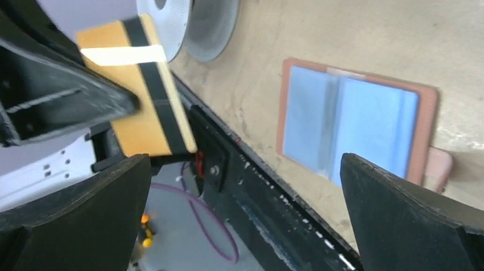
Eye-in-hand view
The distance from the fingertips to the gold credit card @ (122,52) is 4.1 inches.
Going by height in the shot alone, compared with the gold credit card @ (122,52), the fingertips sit lower.
